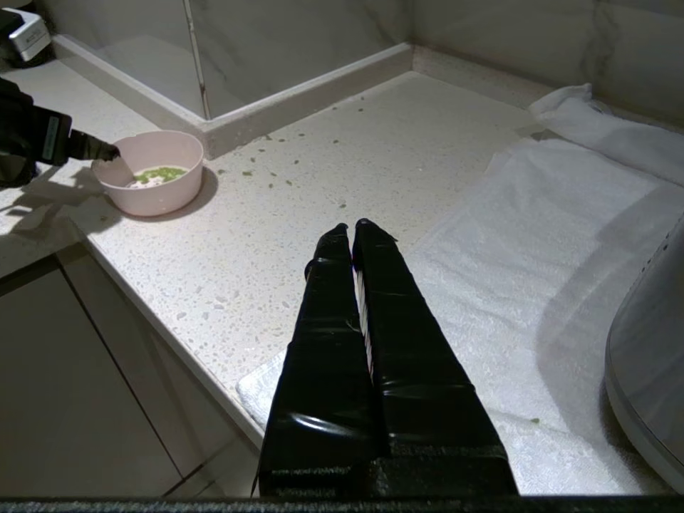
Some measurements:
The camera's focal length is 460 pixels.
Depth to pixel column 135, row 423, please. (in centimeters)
Approximately 76.8 centimeters.
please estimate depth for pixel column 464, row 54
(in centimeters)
That's 72.9 centimeters.
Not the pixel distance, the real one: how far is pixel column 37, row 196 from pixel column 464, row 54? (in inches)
I'd say 24.8 inches.
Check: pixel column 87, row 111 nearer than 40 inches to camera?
yes
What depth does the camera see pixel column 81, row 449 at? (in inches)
It's 27.8 inches away.
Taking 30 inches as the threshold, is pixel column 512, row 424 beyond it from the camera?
no
